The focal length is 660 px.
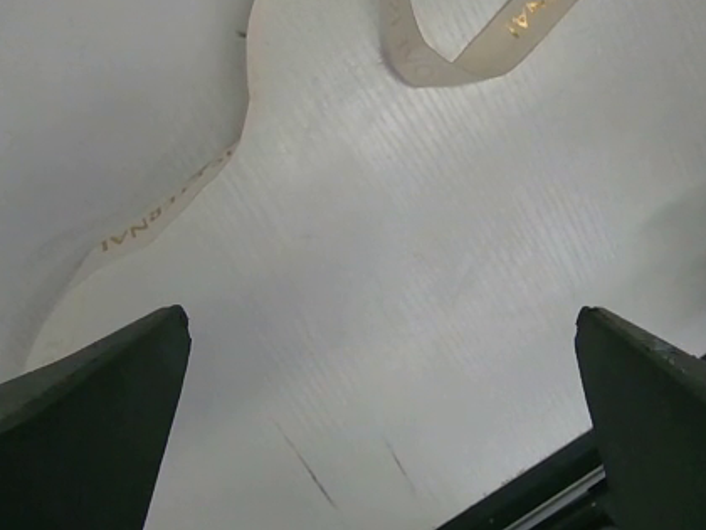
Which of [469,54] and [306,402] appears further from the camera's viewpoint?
[306,402]

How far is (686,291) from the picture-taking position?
14.05 inches

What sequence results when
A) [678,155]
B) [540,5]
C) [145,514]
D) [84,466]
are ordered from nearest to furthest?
[84,466] → [145,514] → [540,5] → [678,155]

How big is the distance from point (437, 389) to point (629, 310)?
114 millimetres

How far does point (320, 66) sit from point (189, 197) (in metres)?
0.087

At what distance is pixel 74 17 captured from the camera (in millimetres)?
292

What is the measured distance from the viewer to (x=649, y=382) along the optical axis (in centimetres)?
10.5

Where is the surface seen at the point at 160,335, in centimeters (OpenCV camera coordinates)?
(-3.8, 1.4, 13.5)

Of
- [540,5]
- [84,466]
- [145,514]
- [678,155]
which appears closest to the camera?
[84,466]

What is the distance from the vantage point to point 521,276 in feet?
1.122

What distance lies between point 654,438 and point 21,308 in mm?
290

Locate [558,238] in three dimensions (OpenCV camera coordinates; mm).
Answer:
(108, -14, 341)

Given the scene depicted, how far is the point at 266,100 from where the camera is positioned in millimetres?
309

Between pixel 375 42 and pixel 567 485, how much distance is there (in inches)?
10.35

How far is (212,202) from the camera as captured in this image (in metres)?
0.315

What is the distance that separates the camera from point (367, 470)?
1.151 ft

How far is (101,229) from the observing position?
1.018ft

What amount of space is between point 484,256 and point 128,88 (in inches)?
7.44

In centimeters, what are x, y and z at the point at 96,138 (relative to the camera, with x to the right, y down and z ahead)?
(-11.6, -5.7, 30.3)

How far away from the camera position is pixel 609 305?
0.352m

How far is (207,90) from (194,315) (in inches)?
4.20

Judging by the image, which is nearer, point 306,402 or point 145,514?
point 145,514
